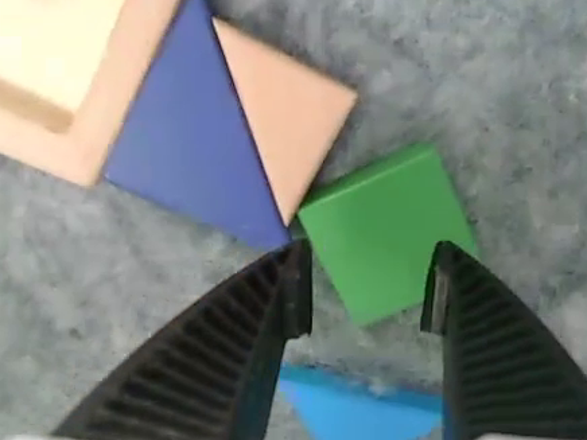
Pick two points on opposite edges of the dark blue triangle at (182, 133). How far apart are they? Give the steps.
Physical span ≈ 3.2 cm
Endpoints: (107, 160), (243, 112)
Apparent span = √((243 − 107)² + (160 − 112)²) = 144 px
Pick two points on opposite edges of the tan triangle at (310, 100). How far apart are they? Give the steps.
Physical span ≈ 2.3 cm
Endpoints: (249, 122), (347, 87)
Apparent span = √((347 − 249)² + (122 − 87)²) = 104 px
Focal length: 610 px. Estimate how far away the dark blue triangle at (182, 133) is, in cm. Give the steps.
Distance from the camera = focal length × physical span / apparent span = 610 × 3.2 / 144 = 13.6 cm
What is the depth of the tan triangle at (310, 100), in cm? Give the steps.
Distance from the camera = focal length × physical span / apparent span = 610 × 2.3 / 104 = 13.5 cm
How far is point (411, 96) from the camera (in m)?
0.144
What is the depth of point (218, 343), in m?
0.096
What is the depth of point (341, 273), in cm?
14.7
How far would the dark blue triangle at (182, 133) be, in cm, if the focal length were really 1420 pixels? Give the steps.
Distance from the camera = focal length × physical span / apparent span = 1420 × 3.2 / 144 = 31.6 cm
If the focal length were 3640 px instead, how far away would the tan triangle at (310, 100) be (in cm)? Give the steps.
Distance from the camera = focal length × physical span / apparent span = 3640 × 2.3 / 104 = 80.5 cm
